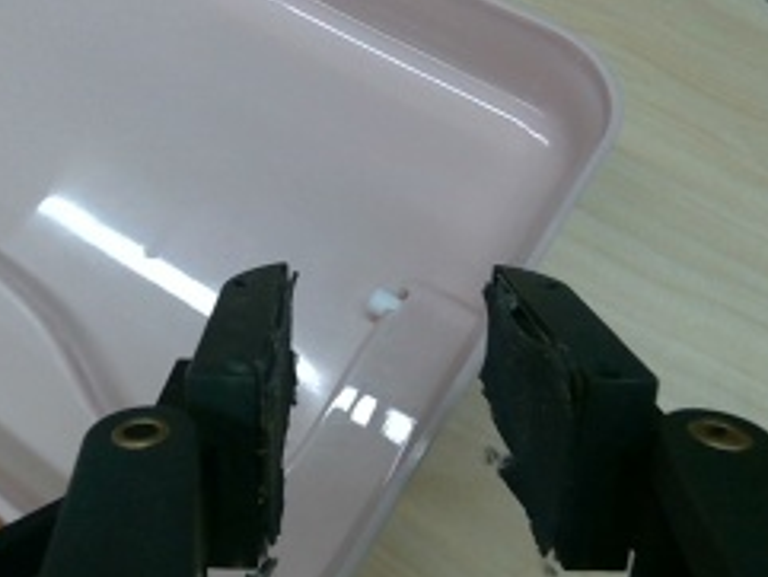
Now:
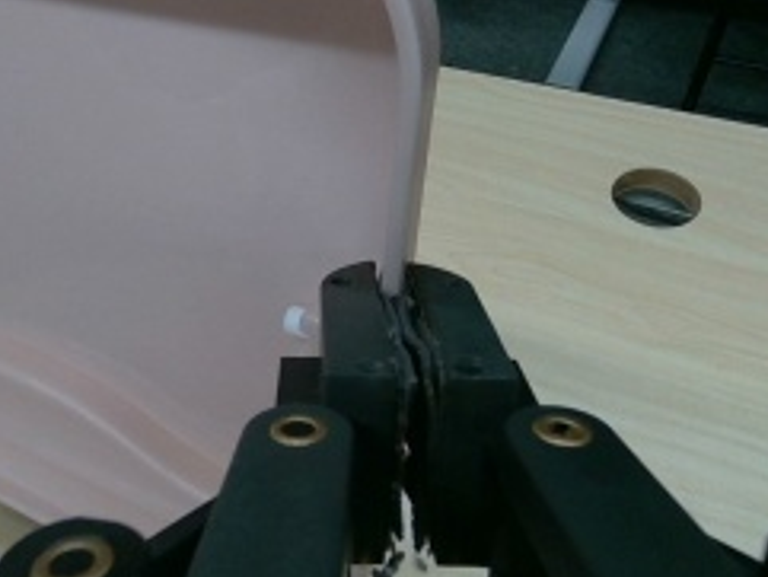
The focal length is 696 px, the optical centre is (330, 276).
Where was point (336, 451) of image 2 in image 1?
on the gripper
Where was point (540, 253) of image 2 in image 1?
[629, 33]
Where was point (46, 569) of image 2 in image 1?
on the gripper
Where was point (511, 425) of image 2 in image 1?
on the gripper
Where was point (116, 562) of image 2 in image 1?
on the gripper
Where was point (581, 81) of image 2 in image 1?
out of view
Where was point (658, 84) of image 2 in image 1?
out of view
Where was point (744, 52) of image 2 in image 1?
out of view
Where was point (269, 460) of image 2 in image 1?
on the gripper
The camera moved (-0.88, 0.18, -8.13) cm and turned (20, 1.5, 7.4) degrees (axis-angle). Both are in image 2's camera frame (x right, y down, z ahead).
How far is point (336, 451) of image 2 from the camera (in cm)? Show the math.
Match in image 1: it moves with the camera, so can't triangulate
Estimated depth ≈ 6.6 cm
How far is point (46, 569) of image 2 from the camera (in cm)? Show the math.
Match in image 1: it moves with the camera, so can't triangulate
Estimated depth ≈ 5.6 cm
